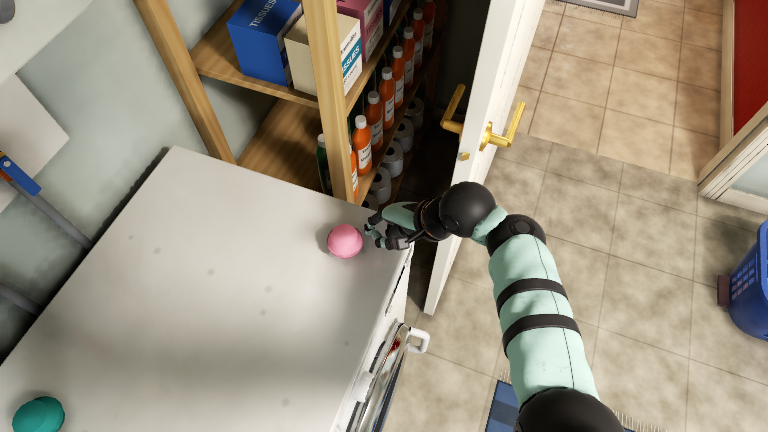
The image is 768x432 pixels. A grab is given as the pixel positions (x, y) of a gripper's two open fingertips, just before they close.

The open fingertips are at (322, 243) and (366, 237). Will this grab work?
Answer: Yes

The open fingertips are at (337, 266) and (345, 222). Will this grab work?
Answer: Yes

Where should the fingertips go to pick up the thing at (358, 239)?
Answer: [[322, 247], [368, 240]]

